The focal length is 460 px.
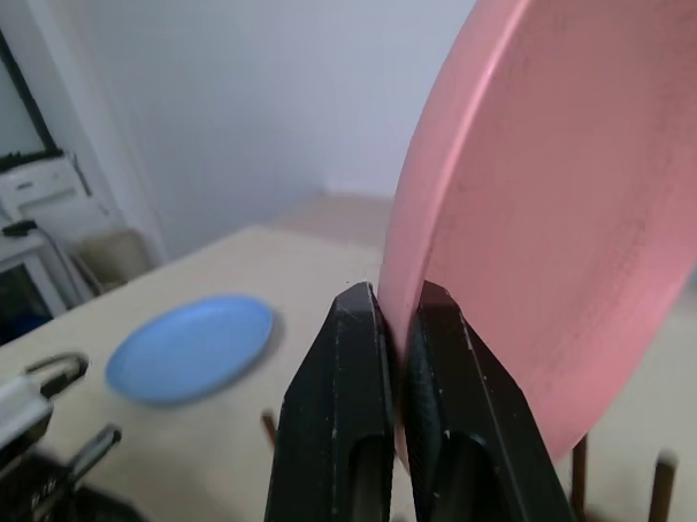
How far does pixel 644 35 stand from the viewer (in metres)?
0.123

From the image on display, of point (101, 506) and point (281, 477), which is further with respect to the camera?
point (101, 506)

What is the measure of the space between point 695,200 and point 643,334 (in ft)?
0.184

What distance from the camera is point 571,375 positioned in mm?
180

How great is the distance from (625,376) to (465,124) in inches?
6.64

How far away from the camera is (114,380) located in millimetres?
476

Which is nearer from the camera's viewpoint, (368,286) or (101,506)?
(368,286)

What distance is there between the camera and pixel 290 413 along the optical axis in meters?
0.063

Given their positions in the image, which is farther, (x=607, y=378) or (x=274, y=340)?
(x=274, y=340)

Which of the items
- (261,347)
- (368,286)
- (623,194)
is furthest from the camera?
(261,347)

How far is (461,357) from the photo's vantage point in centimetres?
6.7

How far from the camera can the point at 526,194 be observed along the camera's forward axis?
0.380ft

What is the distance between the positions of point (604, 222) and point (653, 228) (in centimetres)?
3.3

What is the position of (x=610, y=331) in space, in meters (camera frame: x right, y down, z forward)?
(0.107, 0.029, 0.185)

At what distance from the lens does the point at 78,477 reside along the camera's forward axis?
241 mm

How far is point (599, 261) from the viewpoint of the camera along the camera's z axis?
0.571ft

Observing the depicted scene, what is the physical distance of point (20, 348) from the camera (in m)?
0.663

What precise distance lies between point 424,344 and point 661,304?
0.166m

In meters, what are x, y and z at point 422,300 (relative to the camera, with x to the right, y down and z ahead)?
(0.012, 0.007, 0.075)

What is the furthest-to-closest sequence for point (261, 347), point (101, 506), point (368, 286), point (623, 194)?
point (261, 347)
point (101, 506)
point (623, 194)
point (368, 286)

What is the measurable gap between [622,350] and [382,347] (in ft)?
0.527

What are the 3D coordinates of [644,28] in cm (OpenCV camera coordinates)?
(7.9, -6.2, 12.1)
